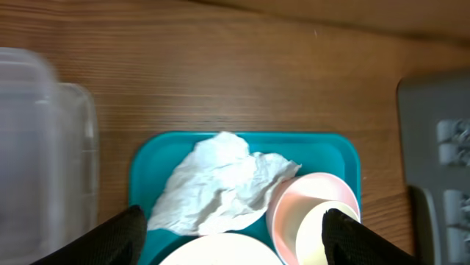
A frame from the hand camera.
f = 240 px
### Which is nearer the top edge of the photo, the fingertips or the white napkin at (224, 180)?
The white napkin at (224, 180)

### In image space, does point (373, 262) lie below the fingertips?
Yes

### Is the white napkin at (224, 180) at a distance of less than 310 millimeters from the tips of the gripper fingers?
Yes

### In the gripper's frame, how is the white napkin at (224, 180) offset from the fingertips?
Left: 13 millimeters / down: 97 millimeters / forward: 151 millimeters

